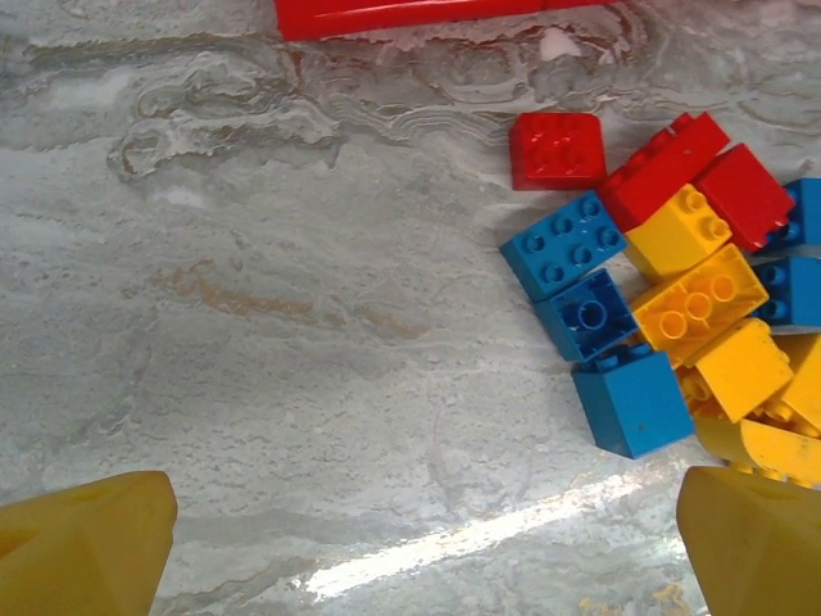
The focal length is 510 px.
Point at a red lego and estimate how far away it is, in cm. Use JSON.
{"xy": [557, 148], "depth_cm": 23.4}
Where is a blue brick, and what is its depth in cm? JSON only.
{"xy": [577, 238], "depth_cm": 23.0}
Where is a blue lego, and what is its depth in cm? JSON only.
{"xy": [629, 390], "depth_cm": 21.3}
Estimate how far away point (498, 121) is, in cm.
25.1
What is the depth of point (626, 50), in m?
0.265
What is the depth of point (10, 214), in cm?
21.8
